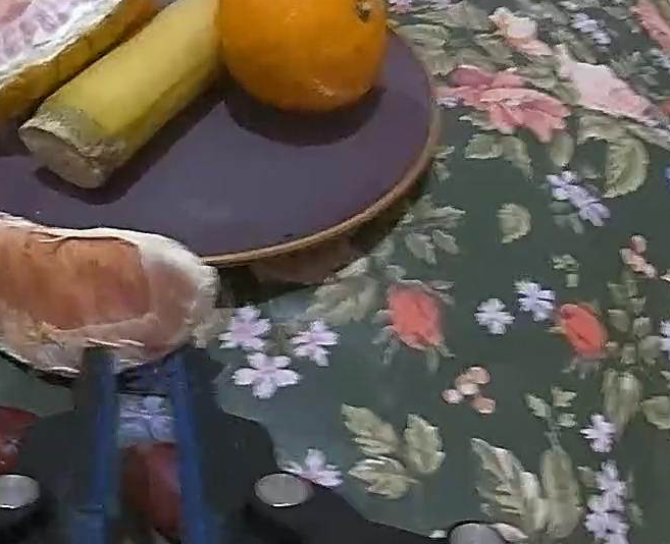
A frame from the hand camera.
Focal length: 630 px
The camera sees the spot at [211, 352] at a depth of 17.1 centimetres.
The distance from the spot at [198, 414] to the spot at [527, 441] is 11.1 centimetres.
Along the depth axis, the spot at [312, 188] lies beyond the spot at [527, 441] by 3.2 centimetres.
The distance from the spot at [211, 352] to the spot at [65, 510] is 9.6 centimetres.
